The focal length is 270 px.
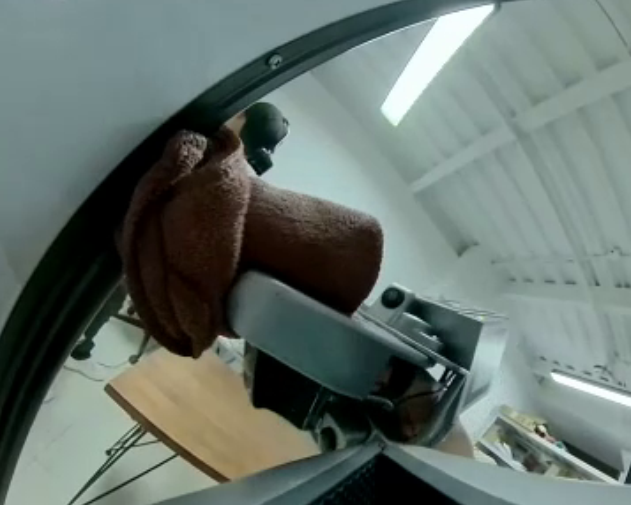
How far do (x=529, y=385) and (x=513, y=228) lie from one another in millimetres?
2475

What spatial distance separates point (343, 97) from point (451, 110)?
1153 mm

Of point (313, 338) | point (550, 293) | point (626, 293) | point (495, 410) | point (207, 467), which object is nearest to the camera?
point (313, 338)

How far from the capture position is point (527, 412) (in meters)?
2.546

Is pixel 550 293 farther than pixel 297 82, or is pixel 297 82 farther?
pixel 297 82

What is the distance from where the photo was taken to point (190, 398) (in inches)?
26.59

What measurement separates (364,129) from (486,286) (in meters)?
2.073

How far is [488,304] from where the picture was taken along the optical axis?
96.94 inches

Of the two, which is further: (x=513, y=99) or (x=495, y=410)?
(x=495, y=410)

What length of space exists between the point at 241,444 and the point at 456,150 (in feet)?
7.860

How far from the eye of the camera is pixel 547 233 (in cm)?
163.1

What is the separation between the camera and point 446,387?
5.24 inches

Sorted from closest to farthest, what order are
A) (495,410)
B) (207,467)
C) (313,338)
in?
(313,338) → (207,467) → (495,410)

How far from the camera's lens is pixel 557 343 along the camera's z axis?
2144 millimetres

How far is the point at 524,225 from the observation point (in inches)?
71.31

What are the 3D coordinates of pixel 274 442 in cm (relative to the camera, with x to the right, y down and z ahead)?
(-16.7, 62.3, 77.2)

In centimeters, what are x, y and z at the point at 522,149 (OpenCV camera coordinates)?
(121.0, -70.4, 131.8)

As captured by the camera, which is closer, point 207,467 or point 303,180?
point 207,467

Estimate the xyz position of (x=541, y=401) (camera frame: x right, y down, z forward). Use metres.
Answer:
(3.158, 2.060, 2.510)

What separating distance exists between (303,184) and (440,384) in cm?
240.7

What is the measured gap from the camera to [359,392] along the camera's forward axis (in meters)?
0.114

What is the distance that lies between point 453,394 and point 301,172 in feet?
8.067

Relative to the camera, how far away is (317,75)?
8.422 ft
